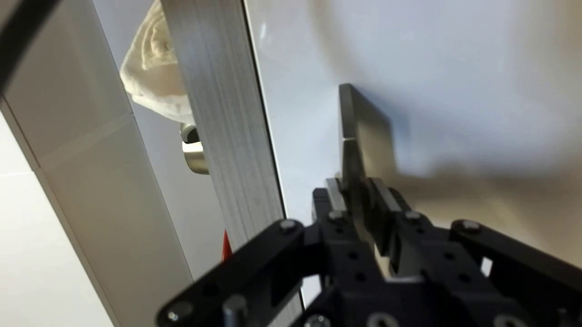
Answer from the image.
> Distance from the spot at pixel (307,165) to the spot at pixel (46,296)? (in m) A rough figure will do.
0.85 metres
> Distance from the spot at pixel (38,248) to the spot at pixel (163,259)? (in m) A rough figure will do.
0.33 metres
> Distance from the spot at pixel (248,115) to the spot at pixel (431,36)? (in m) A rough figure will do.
0.09 metres
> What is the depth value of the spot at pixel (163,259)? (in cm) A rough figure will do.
95 centimetres
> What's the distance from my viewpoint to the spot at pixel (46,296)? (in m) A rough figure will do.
0.75 metres
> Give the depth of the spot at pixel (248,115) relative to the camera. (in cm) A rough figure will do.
17 centimetres
